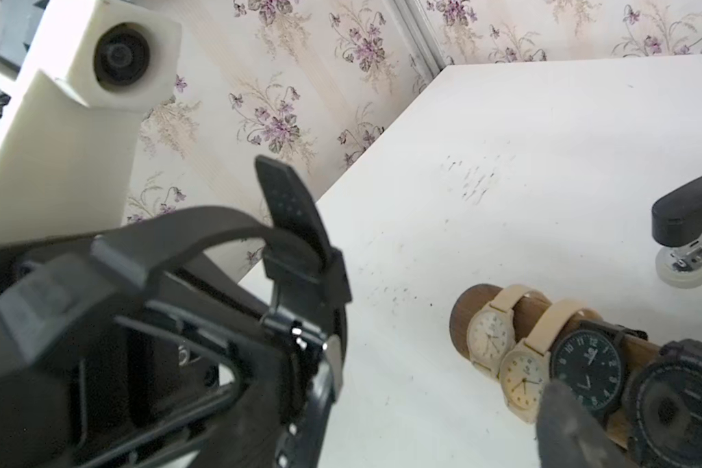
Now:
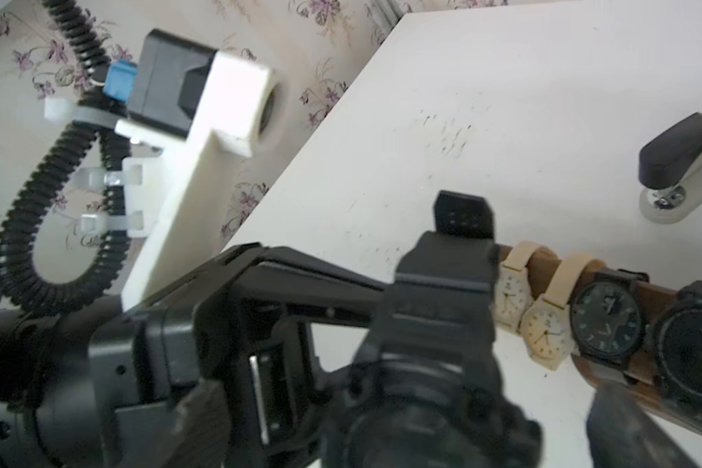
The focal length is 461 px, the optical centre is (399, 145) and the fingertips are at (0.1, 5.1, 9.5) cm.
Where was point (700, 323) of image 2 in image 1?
[683, 383]
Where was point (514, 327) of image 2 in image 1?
[493, 372]
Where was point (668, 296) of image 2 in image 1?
[653, 351]
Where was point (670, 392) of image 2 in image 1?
[643, 459]
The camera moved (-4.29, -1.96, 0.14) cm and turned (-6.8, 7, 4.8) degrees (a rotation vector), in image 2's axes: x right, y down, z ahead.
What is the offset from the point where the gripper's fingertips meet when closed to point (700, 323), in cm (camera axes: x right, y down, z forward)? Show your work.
Same point in image 1: (683, 383)
Lens distortion: small
Corrected for the turn = (683, 383) rotated by (6.8, -7, -4.8) degrees = (614, 286)
Shift in x = 614 - 700 = -86 px
Pixels from centre = 614 - 399 = 215 px
Depth = (focal length * move right - pixels from centre * move ahead) / shift = (461 * (-4.29) - 215 * 0.14) / (-86) = (-1977.69 - 30.1) / (-86) = -2007.79 / (-86) = 23.3 cm
Right of the camera ~ 15.2 cm
Down from the camera ~ 8.5 cm
From the fingertips = (right, down, depth) - fingertips = (15.2, 8.5, 23.3) - (0.1, 5.1, 9.5) = (15.1, 3.4, 13.8) cm
Is that point where the fingertips would close? no
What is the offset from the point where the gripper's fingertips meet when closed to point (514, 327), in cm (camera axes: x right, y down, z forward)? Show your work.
Same point in image 1: (493, 372)
Lens distortion: small
Corrected for the turn = (493, 372) rotated by (6.8, -7, -4.8) degrees = (448, 298)
Shift in x = 448 - 514 = -66 px
Pixels from centre = 448 - 399 = 49 px
Depth = (focal length * move right - pixels from centre * move ahead) / shift = (461 * (-4.29) - 49 * 0.14) / (-66) = (-1977.69 - 6.86) / (-66) = -1984.55 / (-66) = 30.1 cm
Right of the camera ~ 7.5 cm
Down from the camera ~ 11.1 cm
From the fingertips = (right, down, depth) - fingertips = (7.5, 11.1, 30.1) - (0.1, 5.1, 9.5) = (7.4, 6.0, 20.6) cm
Is that point where the fingertips would close? no
